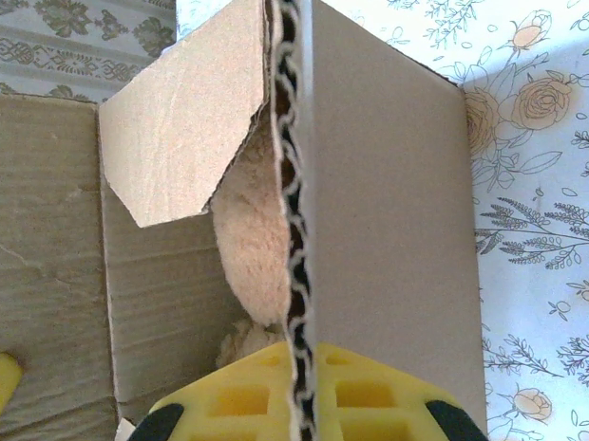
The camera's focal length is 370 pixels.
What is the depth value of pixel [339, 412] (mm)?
62 mm.
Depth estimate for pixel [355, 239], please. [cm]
13.0 cm.
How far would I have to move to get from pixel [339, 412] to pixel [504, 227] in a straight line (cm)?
18.4 cm.
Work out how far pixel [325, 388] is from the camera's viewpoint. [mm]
68 mm.
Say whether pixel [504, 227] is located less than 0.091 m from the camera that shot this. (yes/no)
No.
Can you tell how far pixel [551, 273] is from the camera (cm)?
18.8 cm.
